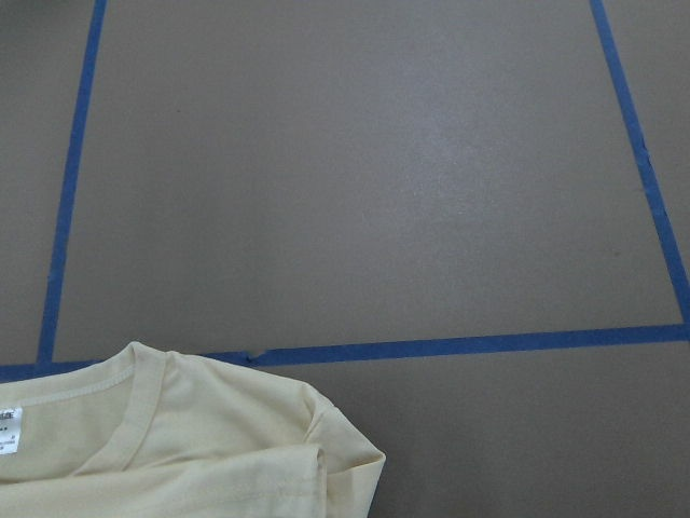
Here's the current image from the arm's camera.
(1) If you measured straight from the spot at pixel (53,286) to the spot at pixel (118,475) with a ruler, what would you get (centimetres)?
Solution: about 12.9 cm
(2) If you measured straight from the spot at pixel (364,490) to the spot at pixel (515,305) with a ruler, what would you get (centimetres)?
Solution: about 14.0 cm
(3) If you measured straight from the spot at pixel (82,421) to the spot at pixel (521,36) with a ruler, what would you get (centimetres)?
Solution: about 40.2 cm
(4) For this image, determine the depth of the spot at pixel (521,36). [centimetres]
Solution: about 38.1 cm
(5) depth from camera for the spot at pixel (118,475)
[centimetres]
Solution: about 27.8 cm
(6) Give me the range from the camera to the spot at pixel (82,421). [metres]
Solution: about 0.290 m
